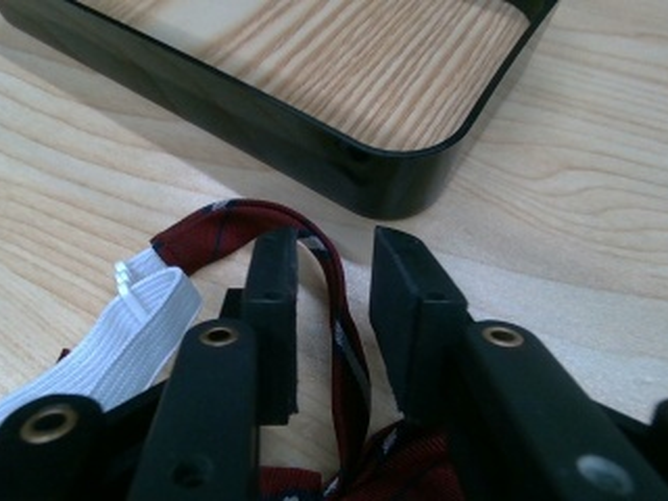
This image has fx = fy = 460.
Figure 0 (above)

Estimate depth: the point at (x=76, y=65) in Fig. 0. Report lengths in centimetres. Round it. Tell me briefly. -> Its depth is about 16 cm.
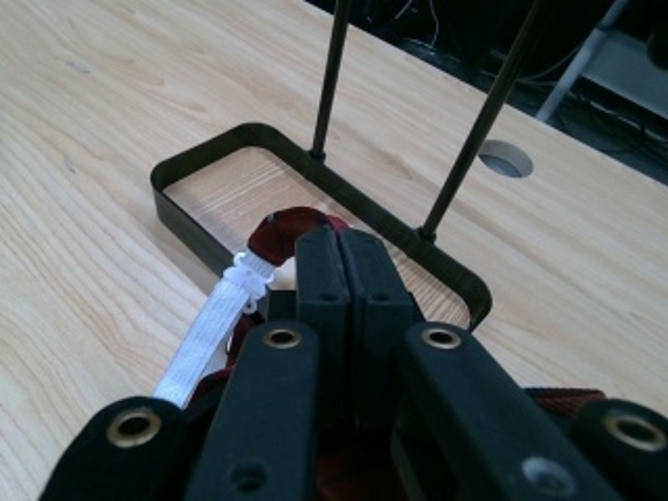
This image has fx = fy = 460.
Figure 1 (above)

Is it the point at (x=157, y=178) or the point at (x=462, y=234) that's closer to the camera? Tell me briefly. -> Should be the point at (x=157, y=178).
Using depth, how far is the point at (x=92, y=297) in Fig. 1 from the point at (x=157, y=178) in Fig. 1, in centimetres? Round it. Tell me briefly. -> Approximately 8 cm.
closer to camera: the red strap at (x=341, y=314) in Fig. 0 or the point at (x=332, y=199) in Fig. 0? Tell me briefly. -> Pretty sure it's the red strap at (x=341, y=314) in Fig. 0.
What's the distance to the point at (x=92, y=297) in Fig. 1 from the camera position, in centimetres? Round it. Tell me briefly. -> The depth is 24 cm.
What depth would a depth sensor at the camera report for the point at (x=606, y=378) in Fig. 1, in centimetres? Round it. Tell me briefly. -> It's about 28 cm away.
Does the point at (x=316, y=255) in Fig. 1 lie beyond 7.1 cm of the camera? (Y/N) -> Y
